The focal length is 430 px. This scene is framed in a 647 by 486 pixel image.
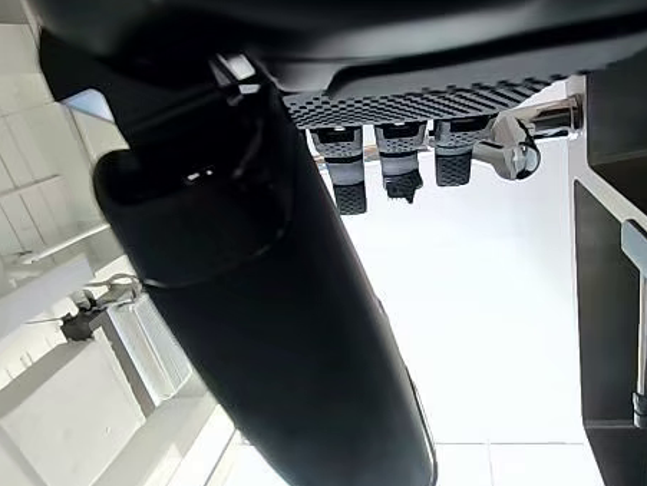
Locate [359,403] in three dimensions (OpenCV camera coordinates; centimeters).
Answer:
(0.6, 2.8, 7.7)

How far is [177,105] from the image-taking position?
0.06 meters

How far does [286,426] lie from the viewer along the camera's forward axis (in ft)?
0.26

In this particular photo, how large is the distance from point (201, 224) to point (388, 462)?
5.9cm

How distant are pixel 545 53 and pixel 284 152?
37 millimetres

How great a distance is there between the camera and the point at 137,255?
0.210ft

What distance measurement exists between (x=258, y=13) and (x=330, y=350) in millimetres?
50

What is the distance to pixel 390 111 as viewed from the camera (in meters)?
0.10

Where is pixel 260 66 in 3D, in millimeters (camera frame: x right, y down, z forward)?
(-8, -23, 56)

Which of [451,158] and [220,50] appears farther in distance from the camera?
[451,158]

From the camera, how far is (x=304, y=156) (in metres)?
0.07

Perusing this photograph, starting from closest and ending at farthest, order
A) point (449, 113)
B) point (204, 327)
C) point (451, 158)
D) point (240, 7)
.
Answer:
point (240, 7) < point (204, 327) < point (449, 113) < point (451, 158)

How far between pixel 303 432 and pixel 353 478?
16 mm

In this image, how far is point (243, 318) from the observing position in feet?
0.23

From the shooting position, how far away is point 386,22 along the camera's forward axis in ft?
0.16

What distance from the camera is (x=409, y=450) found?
8.8 cm

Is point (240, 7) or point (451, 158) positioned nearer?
point (240, 7)

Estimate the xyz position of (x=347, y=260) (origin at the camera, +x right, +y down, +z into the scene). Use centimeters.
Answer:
(0.4, 0.3, 7.2)

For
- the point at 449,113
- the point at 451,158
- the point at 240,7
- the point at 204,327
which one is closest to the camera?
the point at 240,7

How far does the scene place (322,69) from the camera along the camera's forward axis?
56mm

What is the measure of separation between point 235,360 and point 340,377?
18 millimetres
